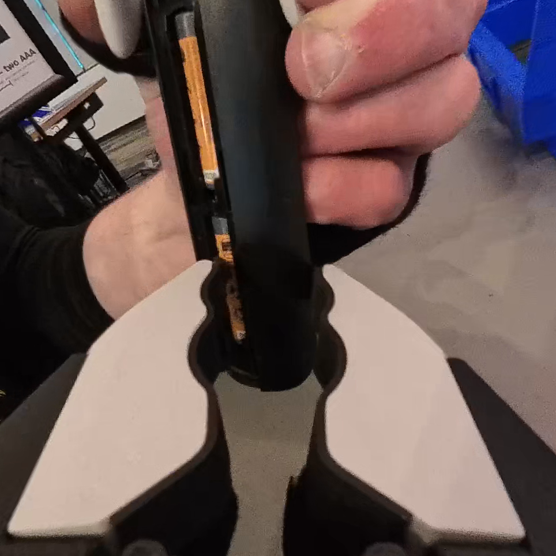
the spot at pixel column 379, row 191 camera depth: 134 mm
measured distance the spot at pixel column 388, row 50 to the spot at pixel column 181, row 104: 51 mm
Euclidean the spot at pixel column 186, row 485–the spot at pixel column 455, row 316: 193 mm
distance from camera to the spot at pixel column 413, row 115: 123 mm
